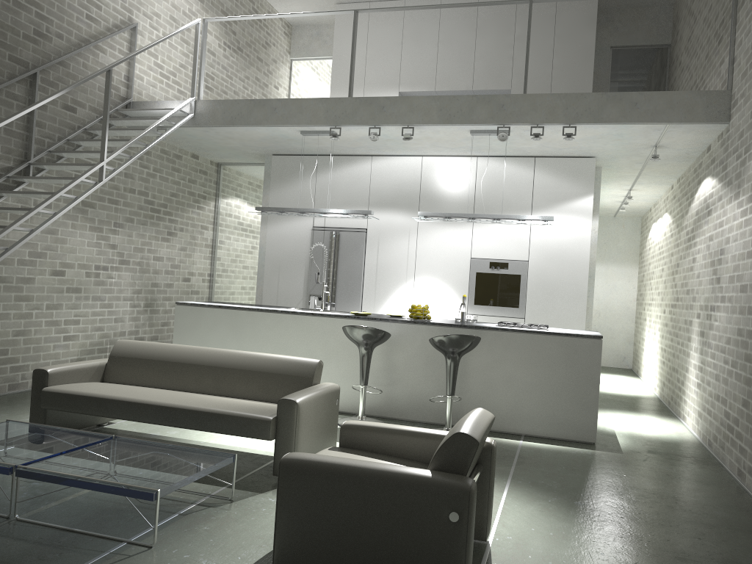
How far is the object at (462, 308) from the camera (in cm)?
679.1
